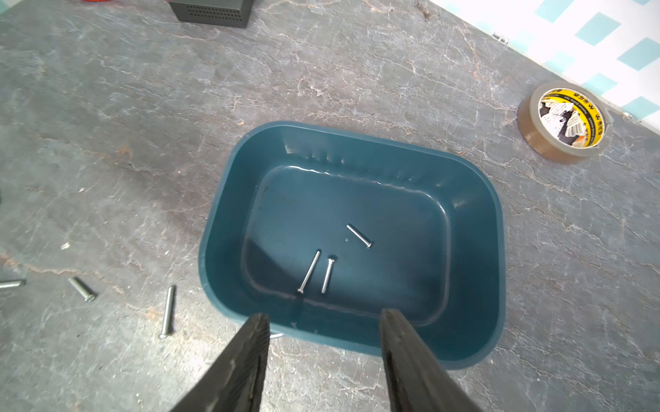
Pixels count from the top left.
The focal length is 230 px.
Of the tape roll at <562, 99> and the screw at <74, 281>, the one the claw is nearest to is the screw.
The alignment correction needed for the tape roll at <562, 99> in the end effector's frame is 30.9 cm right and 6.3 cm up.
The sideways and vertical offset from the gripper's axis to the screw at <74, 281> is 25.6 cm left and 8.6 cm down.
